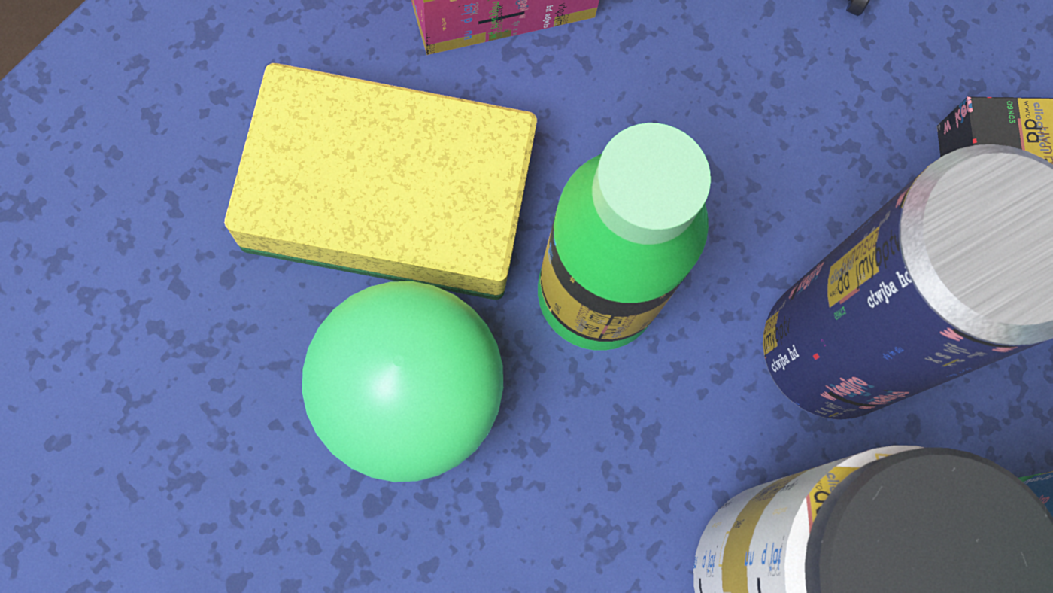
* **the sponge near (382, 180) depth value (mm):** 370
* **the spot at pixel (945, 121) minus the can near (922, 287) depth (mm):** 148
* **the bottle near (624, 236) to the ball near (402, 381) dist (mm):** 80
